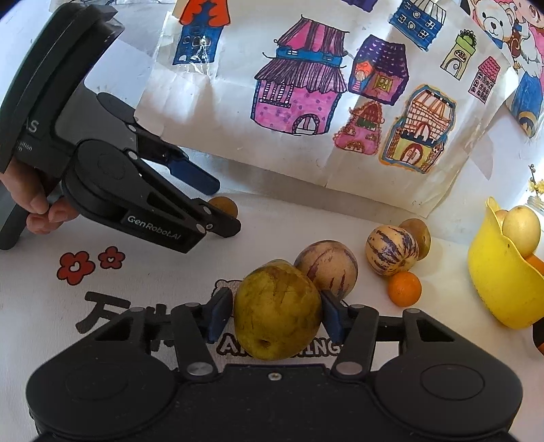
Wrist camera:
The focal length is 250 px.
Pixel [111, 294] or the large yellow-green pear at [277, 312]: which one is farther away from the camera?
[1] pixel [111, 294]
[2] the large yellow-green pear at [277, 312]
Answer: 1
The tablecloth at [112, 296] or pixel [405, 214]: which one is farther away from the camera?
[1] the tablecloth at [112, 296]
[2] pixel [405, 214]
Answer: 2
Pixel [468, 223] or pixel [271, 28]: which one is farther away from the camera?
[1] pixel [271, 28]
[2] pixel [468, 223]
Answer: 2
